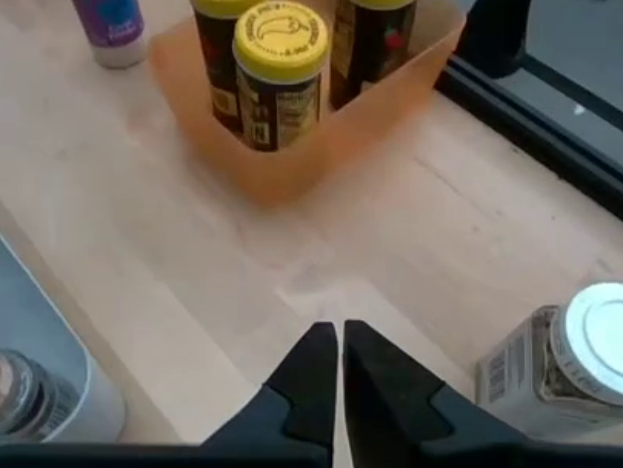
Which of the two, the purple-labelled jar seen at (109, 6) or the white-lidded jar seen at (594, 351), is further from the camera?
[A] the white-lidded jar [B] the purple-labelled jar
[B]
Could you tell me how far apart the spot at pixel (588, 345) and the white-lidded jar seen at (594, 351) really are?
3 mm
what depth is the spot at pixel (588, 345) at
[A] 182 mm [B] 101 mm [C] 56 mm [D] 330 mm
[A]
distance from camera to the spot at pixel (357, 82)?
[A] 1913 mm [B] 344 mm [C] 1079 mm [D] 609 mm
[B]
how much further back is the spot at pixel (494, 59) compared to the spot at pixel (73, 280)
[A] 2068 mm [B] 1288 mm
[B]
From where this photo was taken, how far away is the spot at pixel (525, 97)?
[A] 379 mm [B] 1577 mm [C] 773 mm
[B]
